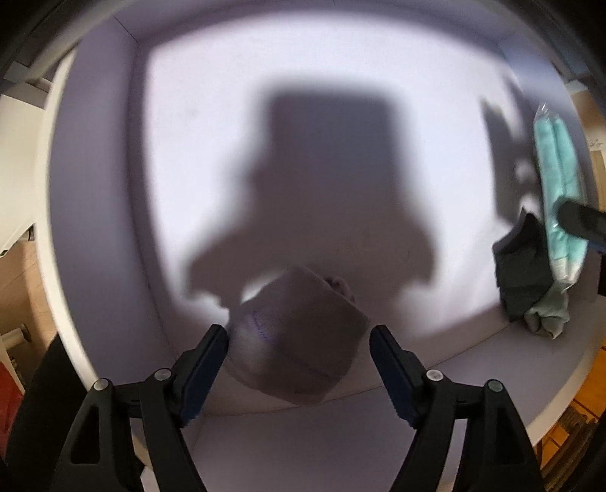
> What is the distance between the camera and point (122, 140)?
about 10.3 cm
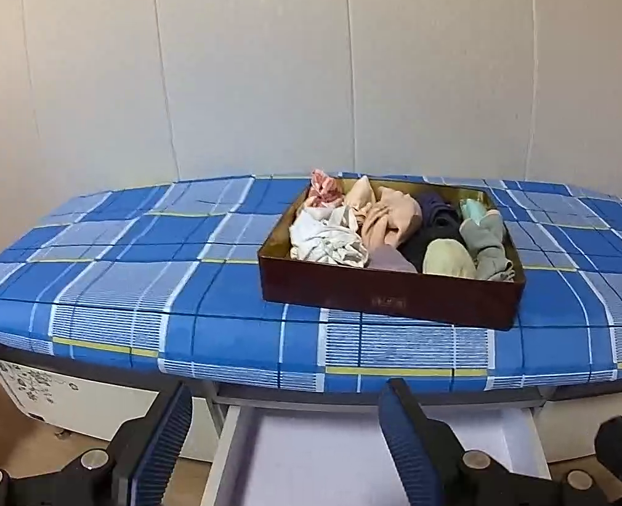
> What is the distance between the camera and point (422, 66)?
about 67.5 cm
